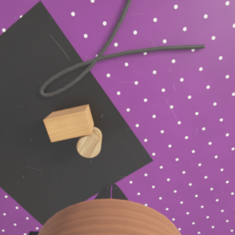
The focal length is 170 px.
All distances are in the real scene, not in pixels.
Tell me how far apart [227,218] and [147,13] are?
441 millimetres

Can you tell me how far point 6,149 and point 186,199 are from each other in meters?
0.368

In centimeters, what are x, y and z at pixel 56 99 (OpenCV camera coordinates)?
(-10.2, -3.0, 27.5)

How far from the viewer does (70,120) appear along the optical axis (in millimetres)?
242

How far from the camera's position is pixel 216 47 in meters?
0.263

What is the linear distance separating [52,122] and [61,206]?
205 mm

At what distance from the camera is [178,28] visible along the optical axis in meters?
0.252

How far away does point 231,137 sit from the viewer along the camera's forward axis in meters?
0.311

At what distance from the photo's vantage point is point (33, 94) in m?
0.270

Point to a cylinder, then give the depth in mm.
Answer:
(90, 143), 255 mm

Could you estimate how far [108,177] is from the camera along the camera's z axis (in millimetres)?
325

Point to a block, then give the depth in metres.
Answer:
(69, 123), 0.244 metres

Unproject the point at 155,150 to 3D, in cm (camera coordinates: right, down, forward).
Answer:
(7.0, 6.2, 31.2)

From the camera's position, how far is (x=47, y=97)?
27.3 centimetres

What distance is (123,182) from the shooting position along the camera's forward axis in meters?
0.330
